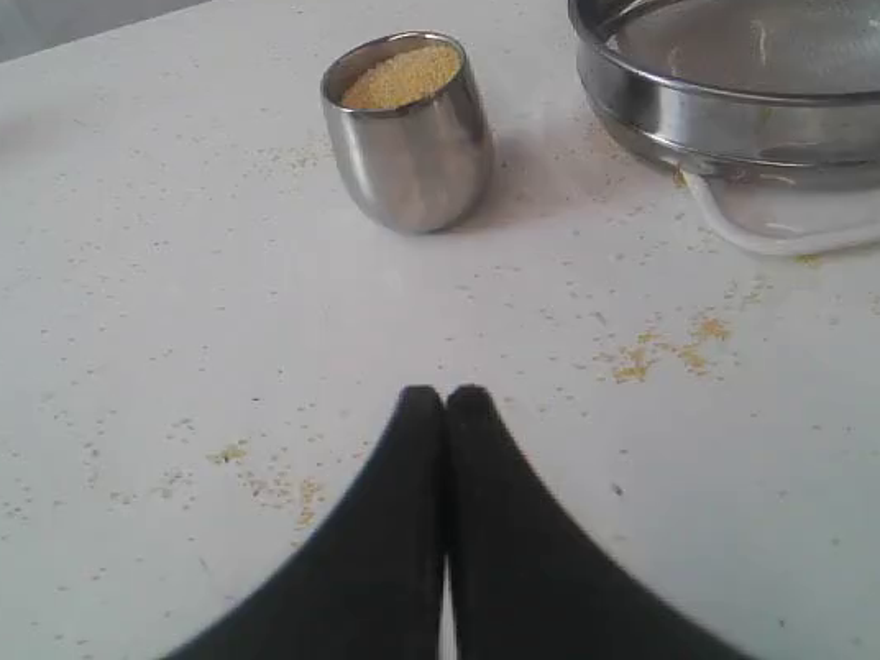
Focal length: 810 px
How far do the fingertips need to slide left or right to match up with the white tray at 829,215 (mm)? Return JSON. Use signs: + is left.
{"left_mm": -163}
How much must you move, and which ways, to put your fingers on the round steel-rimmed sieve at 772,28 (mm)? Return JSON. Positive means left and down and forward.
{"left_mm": -186, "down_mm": -18, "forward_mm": 361}
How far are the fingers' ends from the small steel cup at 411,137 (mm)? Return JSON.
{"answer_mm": 226}
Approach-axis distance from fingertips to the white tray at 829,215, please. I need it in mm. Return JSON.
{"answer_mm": 219}
